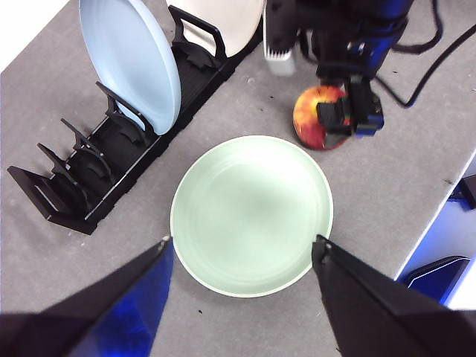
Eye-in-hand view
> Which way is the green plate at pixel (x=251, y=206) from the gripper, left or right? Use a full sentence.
The lateral correction needed for the green plate at pixel (x=251, y=206) is to the right.
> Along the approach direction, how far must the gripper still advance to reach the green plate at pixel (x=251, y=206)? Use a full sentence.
Measured along the approach axis, the fingertips are short of the green plate at pixel (x=251, y=206) by 0.280 m.
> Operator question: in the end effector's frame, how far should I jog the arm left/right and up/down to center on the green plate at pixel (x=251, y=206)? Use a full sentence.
In the gripper's own frame, pointing the fingers straight at the green plate at pixel (x=251, y=206) calls for a shift of 0.010 m right and 0.114 m down.
